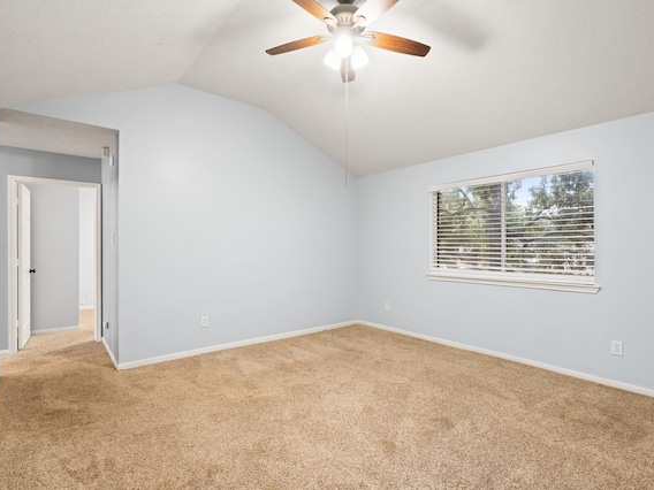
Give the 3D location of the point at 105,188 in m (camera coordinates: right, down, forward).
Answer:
(-2.67, -0.69, 4.66)

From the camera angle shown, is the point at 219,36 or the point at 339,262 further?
the point at 339,262

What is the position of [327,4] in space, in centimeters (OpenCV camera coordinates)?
(1, -163, 254)

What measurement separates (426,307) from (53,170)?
4.75m

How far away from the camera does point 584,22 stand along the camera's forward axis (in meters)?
2.35

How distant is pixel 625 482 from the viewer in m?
1.81

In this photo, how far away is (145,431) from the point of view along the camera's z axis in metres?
2.43

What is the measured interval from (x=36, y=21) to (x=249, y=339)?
341 cm

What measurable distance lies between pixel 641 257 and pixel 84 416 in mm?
4290

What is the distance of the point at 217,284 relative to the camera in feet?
14.0

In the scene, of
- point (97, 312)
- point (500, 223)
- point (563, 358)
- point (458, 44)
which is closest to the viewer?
point (458, 44)

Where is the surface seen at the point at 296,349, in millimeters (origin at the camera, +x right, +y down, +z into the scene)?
(-341, 1184, 4289)

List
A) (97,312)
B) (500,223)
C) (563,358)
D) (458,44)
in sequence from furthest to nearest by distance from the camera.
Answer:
(97,312), (500,223), (563,358), (458,44)

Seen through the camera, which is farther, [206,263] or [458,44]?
[206,263]

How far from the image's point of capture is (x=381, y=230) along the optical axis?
523cm

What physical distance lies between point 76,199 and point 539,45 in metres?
5.89

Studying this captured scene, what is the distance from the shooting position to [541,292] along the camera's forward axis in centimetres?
352

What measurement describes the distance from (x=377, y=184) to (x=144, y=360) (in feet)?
11.6

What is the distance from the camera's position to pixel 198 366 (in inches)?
147

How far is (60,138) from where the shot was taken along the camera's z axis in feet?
13.0

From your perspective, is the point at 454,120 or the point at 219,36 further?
the point at 454,120

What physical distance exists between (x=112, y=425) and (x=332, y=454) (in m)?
1.50

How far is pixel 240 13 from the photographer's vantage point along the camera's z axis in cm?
274
